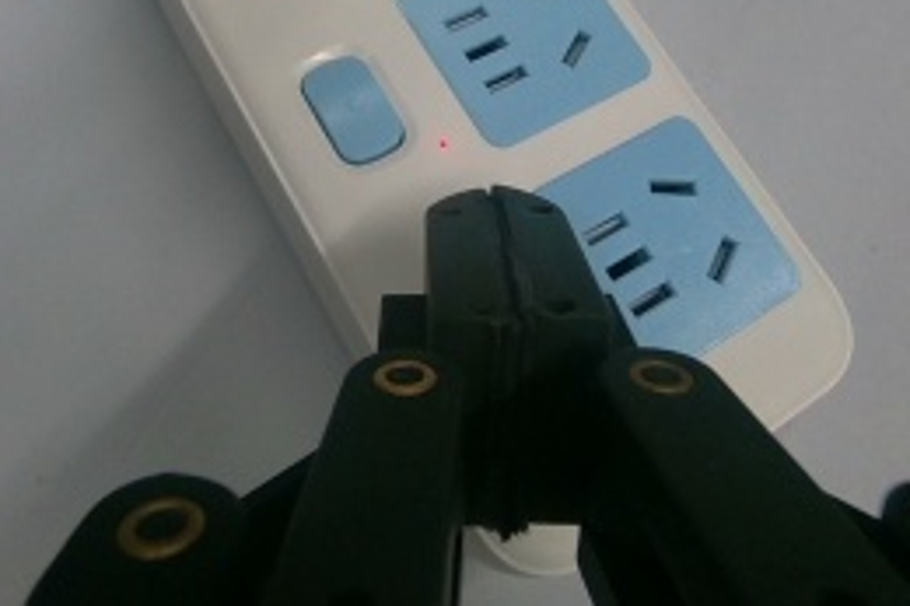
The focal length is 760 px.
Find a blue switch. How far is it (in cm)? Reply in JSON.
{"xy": [362, 124], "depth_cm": 12.0}
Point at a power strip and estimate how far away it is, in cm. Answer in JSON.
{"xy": [428, 57], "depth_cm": 12.5}
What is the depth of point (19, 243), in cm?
13.3
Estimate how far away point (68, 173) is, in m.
0.14
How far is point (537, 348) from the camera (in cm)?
7.8
